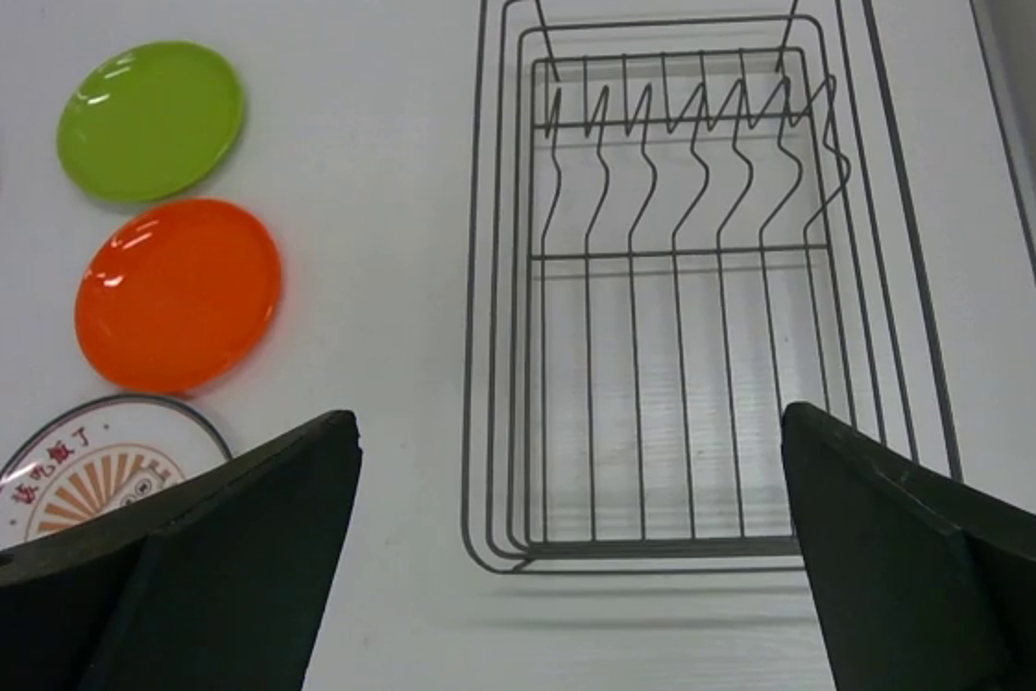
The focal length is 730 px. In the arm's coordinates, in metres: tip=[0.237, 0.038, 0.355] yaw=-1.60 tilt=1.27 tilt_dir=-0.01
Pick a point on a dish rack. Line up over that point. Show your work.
Dish rack: at (695, 261)
Spot straight below the gripper: (622, 563)
Error right in the picture ~ 0.056 m
Error up in the picture ~ 0.204 m
Picture right, in the arm's axes = (cos(yaw), sin(yaw)) = (cos(-1.60), sin(-1.60)) = (-0.029, -1.000)
Picture up, in the arm's axes = (-sin(yaw), cos(yaw)) = (1.000, -0.029)
Move = error right * picture right + error up * picture up = 0.056 * (-0.029, -1.000) + 0.204 * (1.000, -0.029) = (0.202, -0.062) m
Target = tip + move = (0.237, 0.038) + (0.202, -0.062) = (0.439, -0.024) m
Distance to move = sqrt(0.202**2 + (-0.062)**2) = 0.211 m
Lined up before moving (within 0.02 m)? 0.211 >= 0.02, so no
